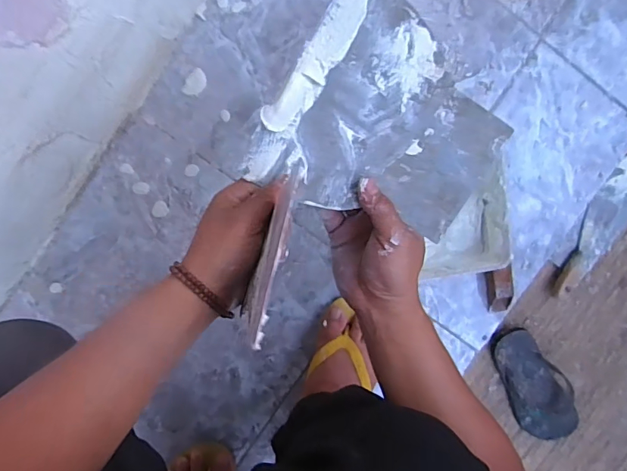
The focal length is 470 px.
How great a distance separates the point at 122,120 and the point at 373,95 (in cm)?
36.7

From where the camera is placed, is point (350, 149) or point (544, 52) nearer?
point (350, 149)

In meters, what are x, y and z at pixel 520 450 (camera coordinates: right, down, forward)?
(0.348, 0.363, 0.765)

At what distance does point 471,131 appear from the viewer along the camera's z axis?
419mm

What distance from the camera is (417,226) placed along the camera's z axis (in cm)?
41.2

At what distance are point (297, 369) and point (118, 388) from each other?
0.375 meters

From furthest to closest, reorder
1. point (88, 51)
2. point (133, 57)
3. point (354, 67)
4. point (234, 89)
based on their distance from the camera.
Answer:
point (234, 89) > point (133, 57) > point (88, 51) > point (354, 67)

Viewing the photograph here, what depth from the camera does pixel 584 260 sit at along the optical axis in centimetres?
73.6

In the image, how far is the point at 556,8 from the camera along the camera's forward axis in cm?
67.8

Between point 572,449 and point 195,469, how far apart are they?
617 millimetres

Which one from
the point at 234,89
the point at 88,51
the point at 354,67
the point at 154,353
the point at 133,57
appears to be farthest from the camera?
the point at 234,89

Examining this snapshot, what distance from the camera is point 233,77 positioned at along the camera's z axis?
63.7 cm

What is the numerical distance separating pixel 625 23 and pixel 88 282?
0.820 meters

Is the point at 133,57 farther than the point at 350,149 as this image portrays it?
Yes

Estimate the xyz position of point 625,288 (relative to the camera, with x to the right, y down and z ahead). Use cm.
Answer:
(50.0, 8.9, 75.6)

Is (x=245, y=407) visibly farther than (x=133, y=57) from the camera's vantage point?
Yes

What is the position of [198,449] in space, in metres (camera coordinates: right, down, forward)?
(-0.165, 0.308, 0.642)

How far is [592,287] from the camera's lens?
739 millimetres

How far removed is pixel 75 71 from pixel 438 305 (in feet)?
1.763

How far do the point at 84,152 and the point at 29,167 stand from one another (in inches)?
3.63

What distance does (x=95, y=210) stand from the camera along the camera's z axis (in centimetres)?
63.6

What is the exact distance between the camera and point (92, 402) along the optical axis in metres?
0.306

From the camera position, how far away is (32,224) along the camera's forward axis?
0.575m
